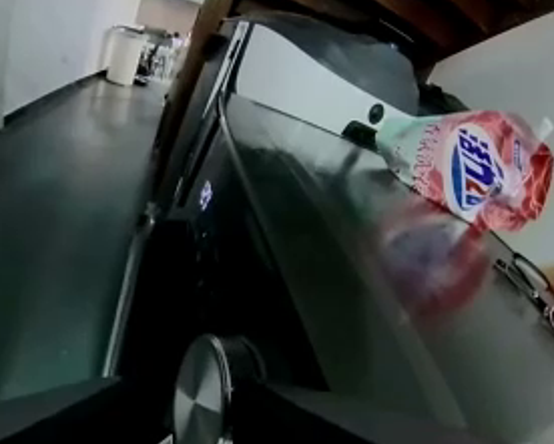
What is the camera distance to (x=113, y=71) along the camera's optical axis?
12.216ft

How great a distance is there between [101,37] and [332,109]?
13.493 ft

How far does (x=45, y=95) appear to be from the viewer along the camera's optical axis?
2.123 m

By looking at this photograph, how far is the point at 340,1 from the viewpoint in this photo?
158.6 centimetres

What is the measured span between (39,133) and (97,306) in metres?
1.613

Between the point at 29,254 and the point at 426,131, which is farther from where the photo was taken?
the point at 29,254

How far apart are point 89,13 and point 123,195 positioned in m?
2.595

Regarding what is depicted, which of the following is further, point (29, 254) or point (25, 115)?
point (25, 115)

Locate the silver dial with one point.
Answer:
(205, 406)

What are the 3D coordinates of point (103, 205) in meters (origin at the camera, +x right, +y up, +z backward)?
(-0.906, 0.091, -1.421)

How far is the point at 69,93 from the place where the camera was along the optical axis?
8.623ft

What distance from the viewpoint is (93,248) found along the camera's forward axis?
3.783 ft

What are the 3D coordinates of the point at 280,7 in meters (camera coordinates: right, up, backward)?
(0.083, 1.298, -1.677)

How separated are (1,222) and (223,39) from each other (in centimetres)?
119.7

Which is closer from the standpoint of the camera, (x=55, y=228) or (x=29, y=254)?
(x=29, y=254)

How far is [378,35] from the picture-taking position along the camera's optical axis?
74.6 centimetres

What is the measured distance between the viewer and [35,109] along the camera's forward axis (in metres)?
1.979

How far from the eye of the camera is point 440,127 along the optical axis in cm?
47.2
